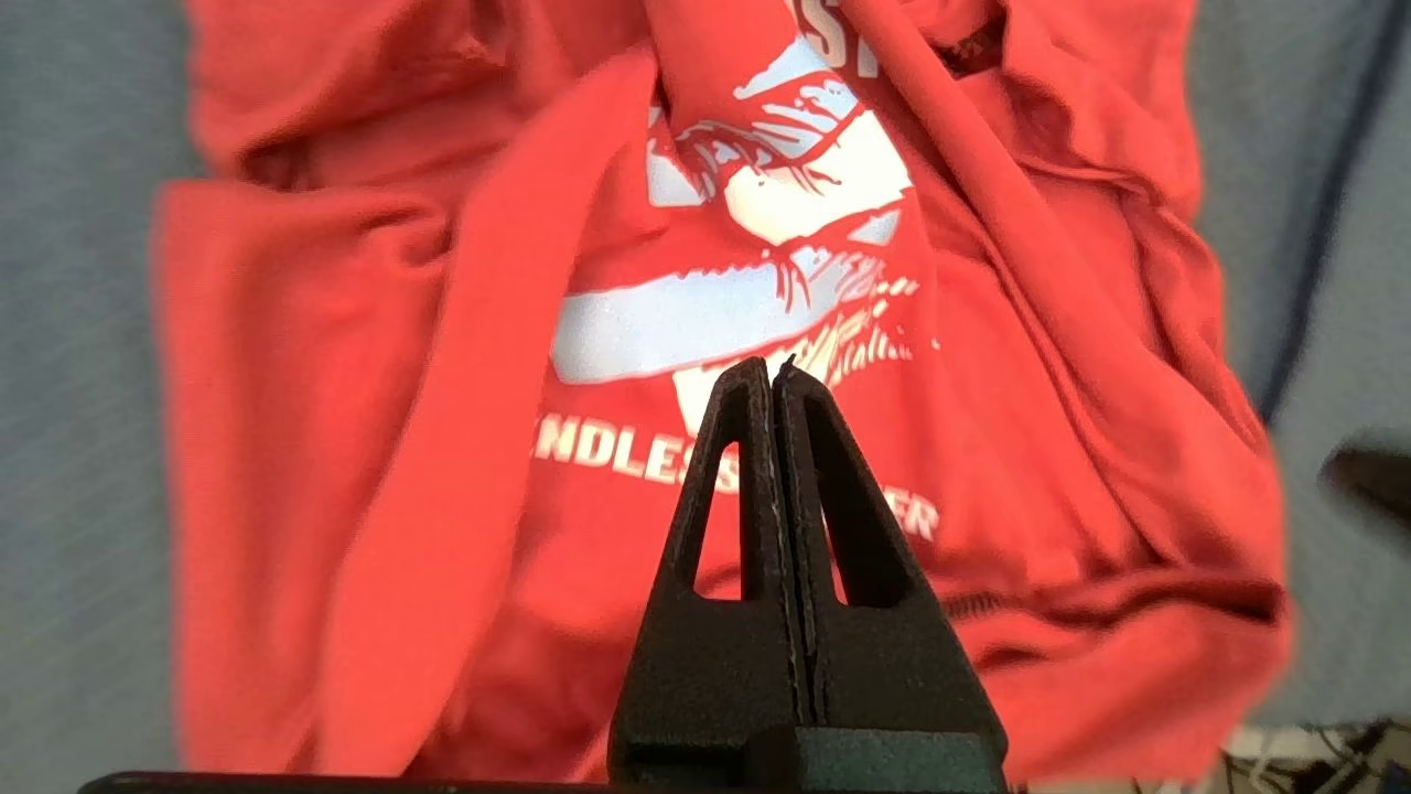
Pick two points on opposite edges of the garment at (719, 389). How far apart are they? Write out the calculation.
Physical size ≈ 33.1 cm
Endpoints: (167, 389), (1239, 389)
Size in the image = 1239 − 167 = 1072 px
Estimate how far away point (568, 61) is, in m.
0.195
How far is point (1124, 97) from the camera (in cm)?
23.7
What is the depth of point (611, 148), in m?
0.177
